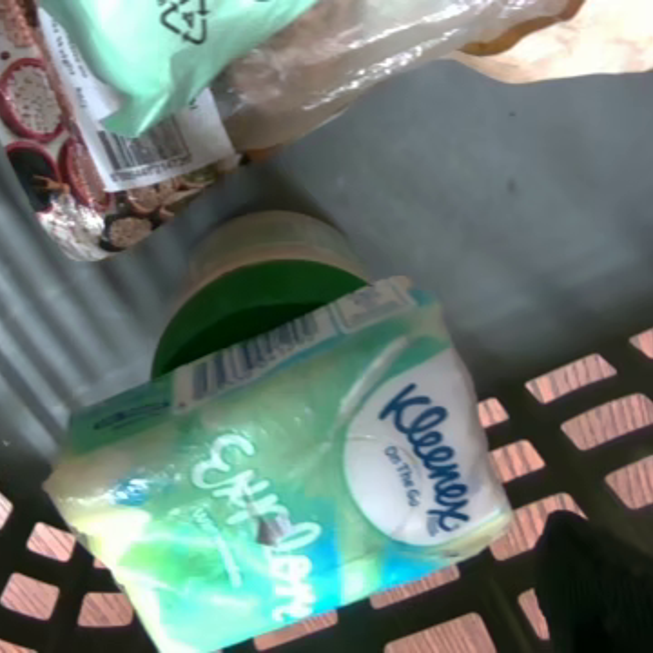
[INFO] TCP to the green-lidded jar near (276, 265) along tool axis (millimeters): 60
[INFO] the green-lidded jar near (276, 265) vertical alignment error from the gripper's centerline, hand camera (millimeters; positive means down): -24
